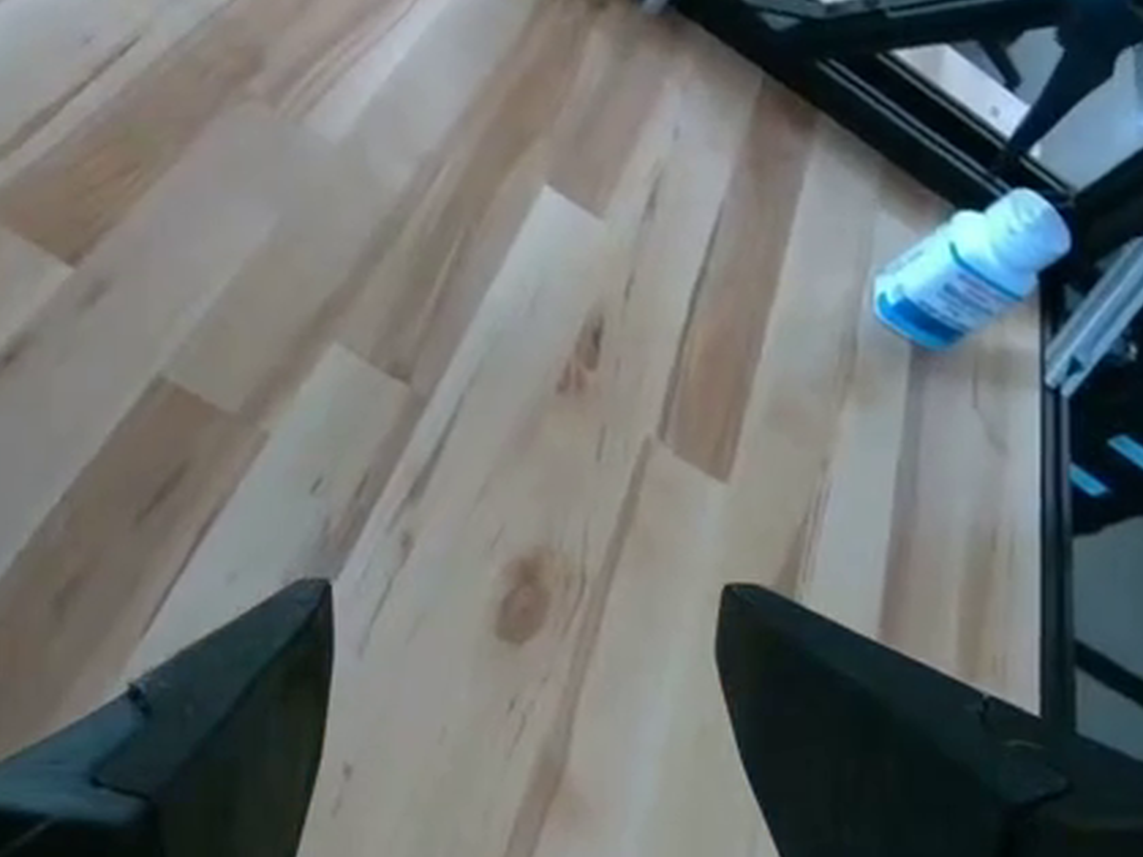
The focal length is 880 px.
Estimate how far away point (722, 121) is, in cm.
50.2
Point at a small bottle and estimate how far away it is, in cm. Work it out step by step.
Location: (962, 276)
Endpoints: (941, 228), (1003, 311)
Span in pixels = sqrt((1003 - 941)^2 + (311 - 228)^2) = 104 px
Physical span: about 5.3 cm
Distance = focal length * physical span / span in pixels = 880 * 5.3 / 104 = 44.8 cm
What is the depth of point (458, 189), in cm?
39.7
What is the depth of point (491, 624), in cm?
31.3
